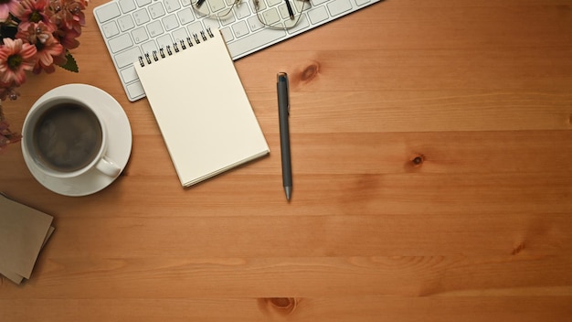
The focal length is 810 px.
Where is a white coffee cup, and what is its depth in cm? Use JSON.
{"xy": [67, 138], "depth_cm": 87.3}
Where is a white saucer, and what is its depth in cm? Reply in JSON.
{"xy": [113, 144], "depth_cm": 89.7}
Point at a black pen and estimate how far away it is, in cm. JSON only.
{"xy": [284, 132], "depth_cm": 90.1}
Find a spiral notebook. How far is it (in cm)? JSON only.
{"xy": [201, 106], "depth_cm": 90.3}
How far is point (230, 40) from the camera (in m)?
0.907
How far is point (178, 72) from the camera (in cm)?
90.3
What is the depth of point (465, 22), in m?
0.919
